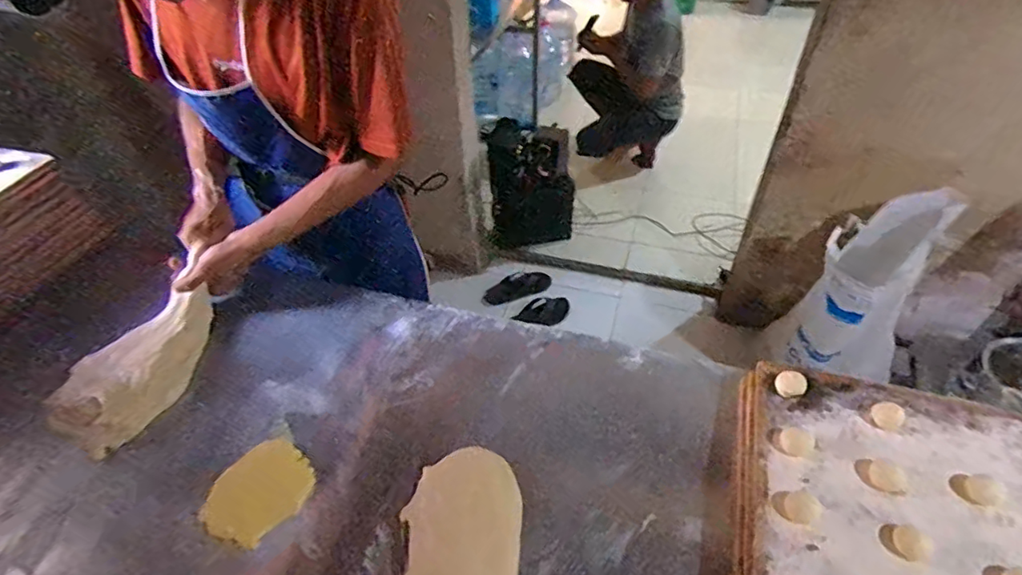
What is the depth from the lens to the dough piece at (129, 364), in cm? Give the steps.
Opposite edges: (50, 429), (213, 308)
Physical span parallel to the image plane ≈ 27.2 cm
Span in the image = sqrt((213 - 50)^2 + (429 - 308)^2) = 203 px
Focal length ≈ 560 px
Depth = focal length * physical span / span in the image = 560 * 27.2 / 203 = 75.0 cm
